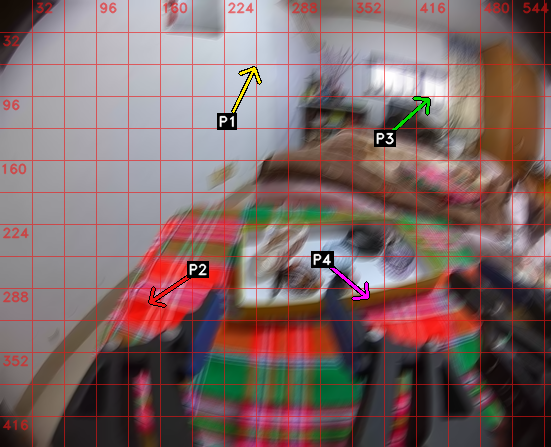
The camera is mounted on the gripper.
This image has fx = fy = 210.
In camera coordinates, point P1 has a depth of 117.3 cm.
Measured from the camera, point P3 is 161.2 cm away.
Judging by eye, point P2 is 23.6 cm from the camera.
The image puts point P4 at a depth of 22.3 cm.
